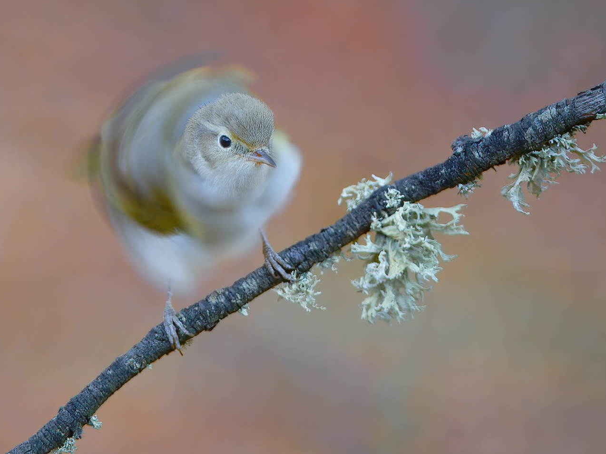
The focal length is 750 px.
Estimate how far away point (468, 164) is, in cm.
9.7
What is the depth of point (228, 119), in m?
0.13
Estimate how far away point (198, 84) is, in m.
0.15
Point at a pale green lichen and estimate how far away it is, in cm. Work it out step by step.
Position in the image: (401, 260)
Endpoints: (366, 320), (432, 208)
Apparent size = sqrt((432 - 366)^2 + (320 - 208)^2) = 130 px
True size: about 1.8 cm
Distance from the camera = focal length * true size / apparent size = 750 * 1.8 / 130 = 10.4 cm
